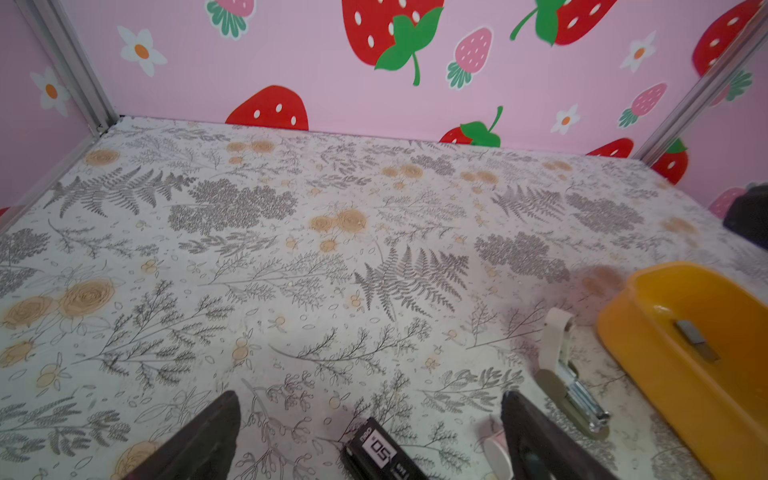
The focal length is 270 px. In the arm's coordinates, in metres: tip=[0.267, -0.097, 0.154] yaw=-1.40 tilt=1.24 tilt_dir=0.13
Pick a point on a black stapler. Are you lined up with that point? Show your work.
Black stapler: pixel (378, 449)
Going straight down, the gripper lands at: (343, 472)
Offset right in the picture ~ 0.021 m
Offset up in the picture ~ 0.008 m
Picture right, in the arm's axes = (cos(yaw), sin(yaw)) = (cos(-1.40), sin(-1.40)) = (0.170, -0.985)
Picture up, in the arm's axes = (-sin(yaw), cos(yaw)) = (0.985, 0.170)
Move = offset right * picture right + offset up * picture up = 0.021 * (0.170, -0.985) + 0.008 * (0.985, 0.170) = (0.011, -0.019) m
Goal = tip + move = (0.267, -0.097) + (0.011, -0.019) = (0.278, -0.116) m
Length of the move = sqrt(0.011**2 + (-0.019)**2) = 0.022 m
Lined up (within 0.02 m)? 0.022 >= 0.02, so no
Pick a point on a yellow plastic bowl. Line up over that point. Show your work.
Yellow plastic bowl: pixel (673, 399)
Going straight down, the gripper lands at: (343, 472)
Offset right in the picture ~ 0.288 m
Offset up in the picture ~ 0.048 m
Picture right, in the arm's axes = (cos(yaw), sin(yaw)) = (cos(-1.40), sin(-1.40)) = (0.170, -0.985)
Picture up, in the arm's axes = (-sin(yaw), cos(yaw)) = (0.985, 0.170)
Move = offset right * picture right + offset up * picture up = 0.288 * (0.170, -0.985) + 0.048 * (0.985, 0.170) = (0.096, -0.276) m
Goal = tip + move = (0.267, -0.097) + (0.096, -0.276) = (0.363, -0.373) m
Length of the move = sqrt(0.096**2 + (-0.276)**2) = 0.292 m
Lined up before the move (within 0.02 m)? 0.292 >= 0.02, so no
